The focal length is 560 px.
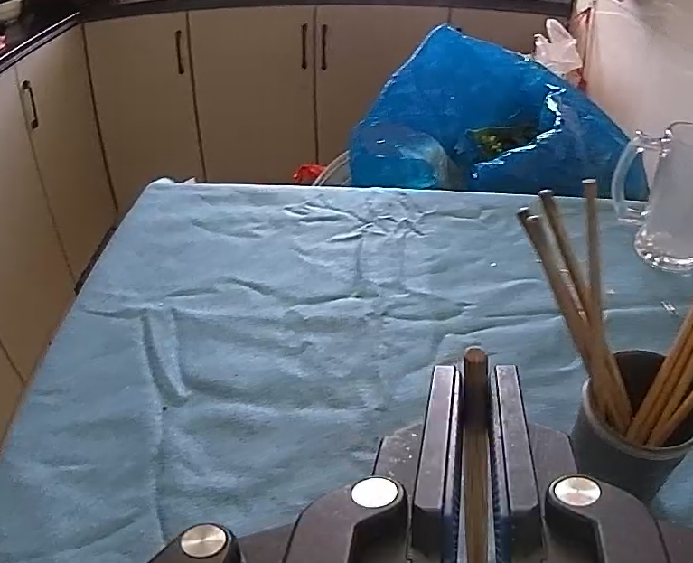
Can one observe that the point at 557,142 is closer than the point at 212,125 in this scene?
Yes

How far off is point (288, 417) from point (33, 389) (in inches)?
9.27

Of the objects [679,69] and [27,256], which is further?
[27,256]

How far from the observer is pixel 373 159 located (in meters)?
0.822

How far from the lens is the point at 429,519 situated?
80 mm

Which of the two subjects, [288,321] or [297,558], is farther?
[288,321]

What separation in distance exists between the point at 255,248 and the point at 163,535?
31.8 centimetres

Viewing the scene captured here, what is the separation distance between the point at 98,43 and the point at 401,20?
3.014ft

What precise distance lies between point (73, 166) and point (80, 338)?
49.04 inches

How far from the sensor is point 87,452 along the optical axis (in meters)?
0.388

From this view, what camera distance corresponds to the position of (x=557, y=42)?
3.772 feet

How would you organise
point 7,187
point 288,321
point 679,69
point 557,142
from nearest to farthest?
point 288,321
point 557,142
point 679,69
point 7,187

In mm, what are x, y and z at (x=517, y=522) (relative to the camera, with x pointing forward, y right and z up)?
(76, 24, -37)

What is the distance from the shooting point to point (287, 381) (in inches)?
17.55

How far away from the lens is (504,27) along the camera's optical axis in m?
1.374

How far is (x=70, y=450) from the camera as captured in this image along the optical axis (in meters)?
0.387

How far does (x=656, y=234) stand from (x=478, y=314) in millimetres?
231

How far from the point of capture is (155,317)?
0.503 meters

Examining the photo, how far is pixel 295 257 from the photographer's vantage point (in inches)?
22.48

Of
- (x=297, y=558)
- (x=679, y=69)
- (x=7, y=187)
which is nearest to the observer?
(x=297, y=558)

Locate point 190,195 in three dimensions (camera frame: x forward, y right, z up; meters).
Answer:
(0.665, -0.196, 0.101)

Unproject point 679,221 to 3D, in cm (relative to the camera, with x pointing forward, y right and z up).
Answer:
(50.8, 34.9, 6.0)

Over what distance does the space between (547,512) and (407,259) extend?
491 mm
